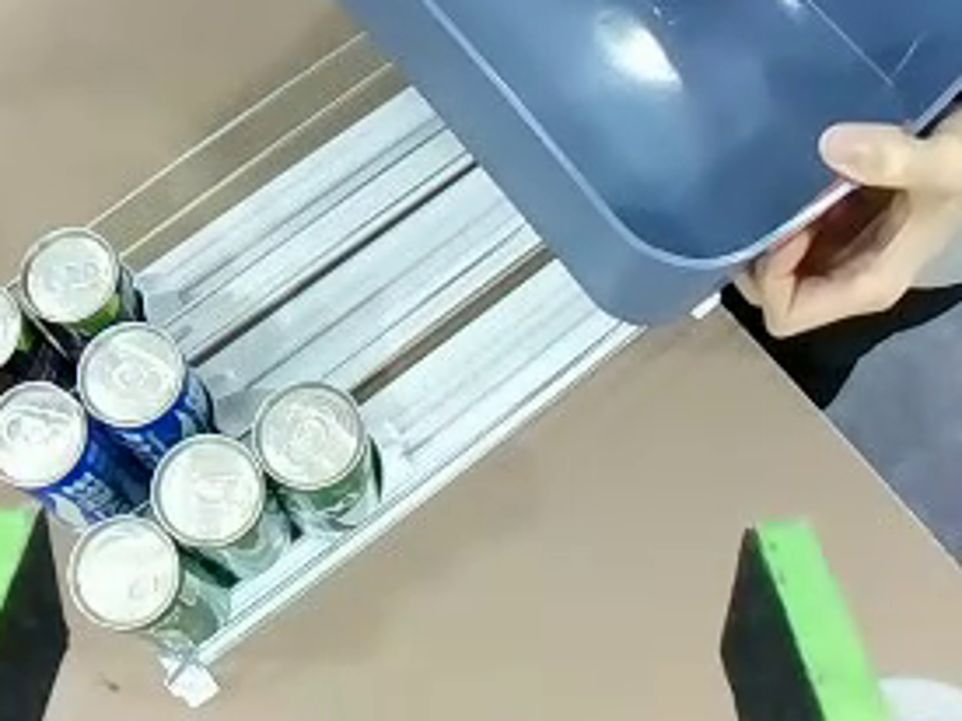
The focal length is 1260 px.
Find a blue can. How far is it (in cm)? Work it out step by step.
Position in the image: (145, 393)
Endpoints: (98, 421), (184, 361)
Apparent span = √((184 - 98)² + (421 - 361)²) = 105 px
True span ≈ 5.0 cm
Depth = focal length · true span / apparent span = 1260 · 5.0 / 105 = 60.0 cm
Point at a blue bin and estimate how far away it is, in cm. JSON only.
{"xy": [641, 103], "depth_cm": 55.9}
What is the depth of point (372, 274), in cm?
74.3
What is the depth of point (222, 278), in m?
0.747
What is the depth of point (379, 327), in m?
0.728
